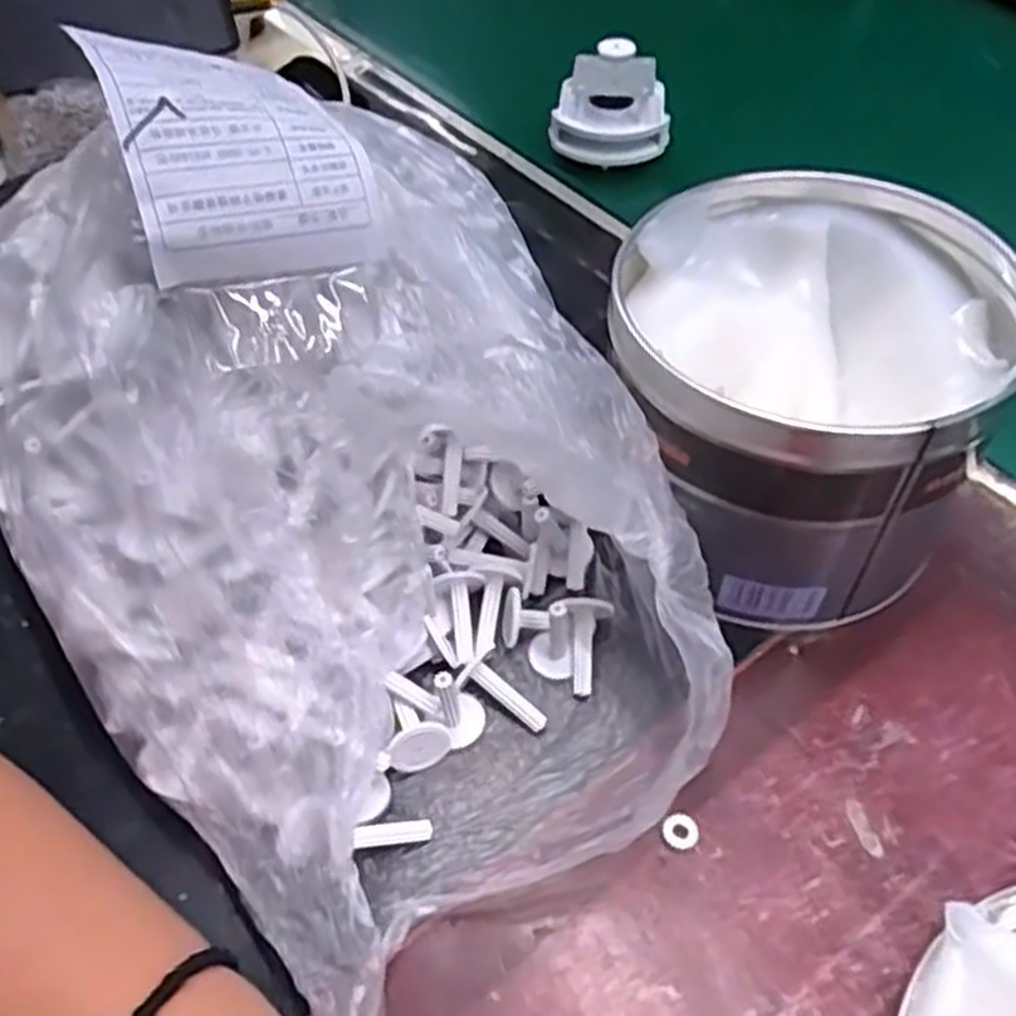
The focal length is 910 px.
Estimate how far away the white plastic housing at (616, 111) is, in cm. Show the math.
Opposite edges: (609, 37), (609, 168)
Real span ≈ 7.4 cm
Apparent span = 168 - 37 = 131 px
Distance = focal length × real span / apparent span = 910 × 7.4 / 131 = 51.4 cm
